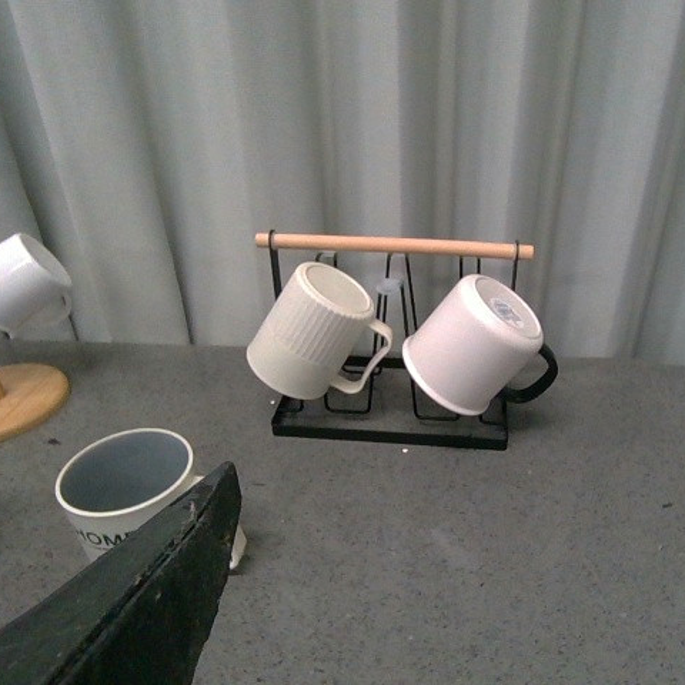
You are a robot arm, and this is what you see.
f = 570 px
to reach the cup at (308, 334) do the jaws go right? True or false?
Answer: false
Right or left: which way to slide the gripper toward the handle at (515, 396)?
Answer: right
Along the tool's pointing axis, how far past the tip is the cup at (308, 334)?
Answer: ~33.3 centimeters
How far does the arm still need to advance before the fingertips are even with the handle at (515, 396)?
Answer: ~35.2 centimeters
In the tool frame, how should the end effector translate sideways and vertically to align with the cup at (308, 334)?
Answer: left: 9.7 centimeters / down: 15.3 centimeters
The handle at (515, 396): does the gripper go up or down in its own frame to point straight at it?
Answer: down
